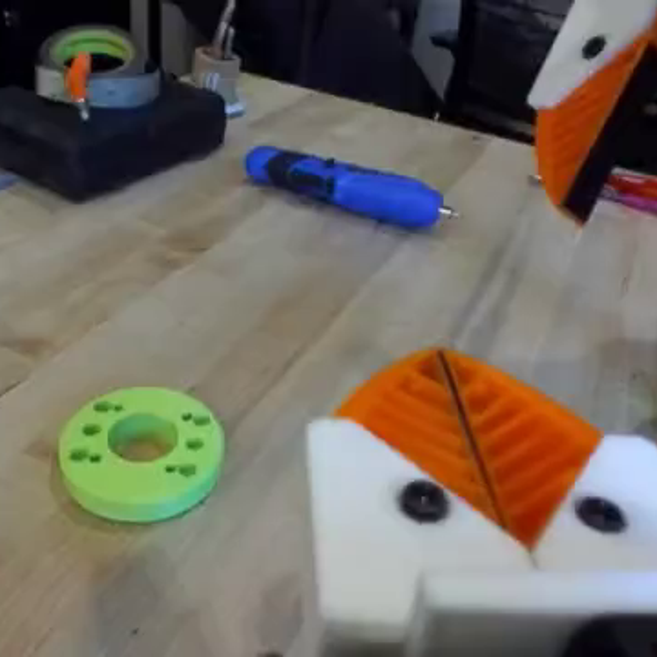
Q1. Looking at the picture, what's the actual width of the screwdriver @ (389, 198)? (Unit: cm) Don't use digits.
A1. four centimetres

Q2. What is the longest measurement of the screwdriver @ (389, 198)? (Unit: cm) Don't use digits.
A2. twenty-two centimetres

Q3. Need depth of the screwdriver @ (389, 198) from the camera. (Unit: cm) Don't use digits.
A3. sixty-three centimetres

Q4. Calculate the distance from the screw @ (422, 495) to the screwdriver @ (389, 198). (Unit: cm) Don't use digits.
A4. fifty-five centimetres

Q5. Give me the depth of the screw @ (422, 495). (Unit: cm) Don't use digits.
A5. eleven centimetres

